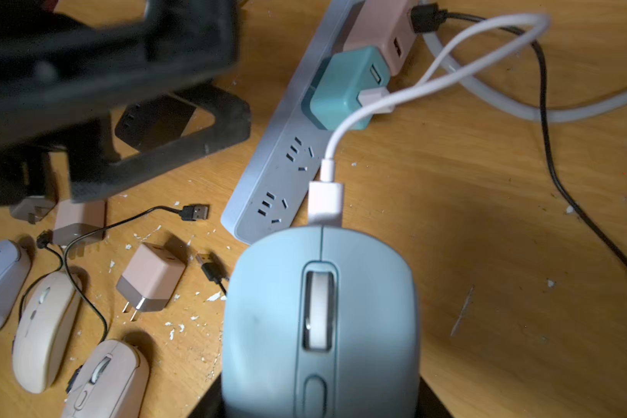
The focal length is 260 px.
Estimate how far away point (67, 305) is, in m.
0.26
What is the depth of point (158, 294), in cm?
22.2
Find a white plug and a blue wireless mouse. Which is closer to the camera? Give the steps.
White plug: at (326, 200), depth ≈ 9.0 cm
Blue wireless mouse: at (320, 340), depth ≈ 6.6 cm
Depths: 6.6 < 9.0
Closer to the camera: blue wireless mouse
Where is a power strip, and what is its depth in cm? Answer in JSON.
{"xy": [273, 168], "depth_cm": 18.0}
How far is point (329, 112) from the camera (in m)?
0.17
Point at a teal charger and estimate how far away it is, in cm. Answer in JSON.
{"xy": [341, 88], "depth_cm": 15.9}
